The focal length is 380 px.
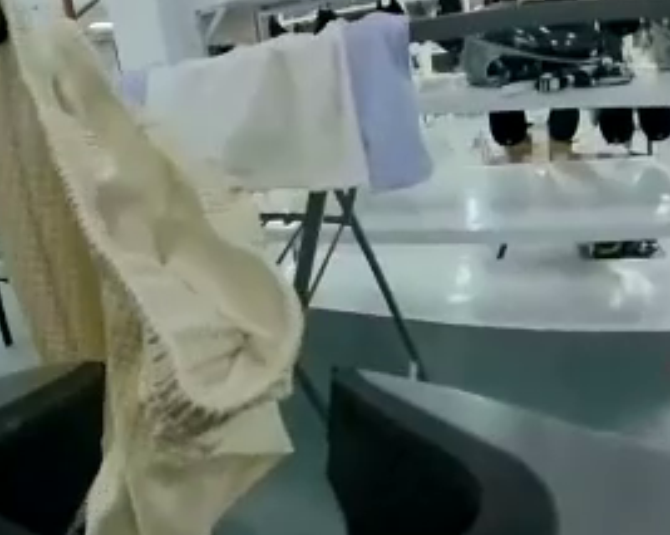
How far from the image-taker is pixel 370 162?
31.9 centimetres

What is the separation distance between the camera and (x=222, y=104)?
33.6 cm

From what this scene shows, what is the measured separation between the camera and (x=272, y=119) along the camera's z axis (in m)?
0.332

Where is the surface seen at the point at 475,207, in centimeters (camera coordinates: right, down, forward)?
(48.5, -19.1, 132.3)

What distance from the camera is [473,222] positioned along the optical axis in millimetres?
1235

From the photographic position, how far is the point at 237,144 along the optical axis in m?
0.347

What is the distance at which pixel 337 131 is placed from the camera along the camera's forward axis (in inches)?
12.63

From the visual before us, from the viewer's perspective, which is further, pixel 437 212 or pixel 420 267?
pixel 420 267

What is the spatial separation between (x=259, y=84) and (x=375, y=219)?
1026 mm

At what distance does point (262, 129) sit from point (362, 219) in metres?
1.013

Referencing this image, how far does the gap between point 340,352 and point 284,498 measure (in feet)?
1.633

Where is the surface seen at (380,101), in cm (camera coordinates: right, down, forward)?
(4.2, -13.4, 30.1)

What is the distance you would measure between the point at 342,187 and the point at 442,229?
3.073 ft

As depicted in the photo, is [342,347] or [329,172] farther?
[342,347]

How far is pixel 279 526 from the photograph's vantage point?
0.796m

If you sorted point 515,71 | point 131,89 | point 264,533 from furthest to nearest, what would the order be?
point 515,71 → point 264,533 → point 131,89

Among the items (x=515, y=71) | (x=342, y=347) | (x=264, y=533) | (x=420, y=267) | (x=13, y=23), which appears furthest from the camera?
(x=420, y=267)

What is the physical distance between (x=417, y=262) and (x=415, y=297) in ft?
1.031

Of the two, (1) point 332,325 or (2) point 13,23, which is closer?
(2) point 13,23

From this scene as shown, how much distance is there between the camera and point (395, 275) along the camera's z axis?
171.2 centimetres

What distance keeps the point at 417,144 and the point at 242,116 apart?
0.539 feet

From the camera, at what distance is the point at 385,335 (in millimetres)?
1320

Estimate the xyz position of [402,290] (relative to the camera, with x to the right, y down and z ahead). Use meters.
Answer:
(0.272, 0.092, 1.599)
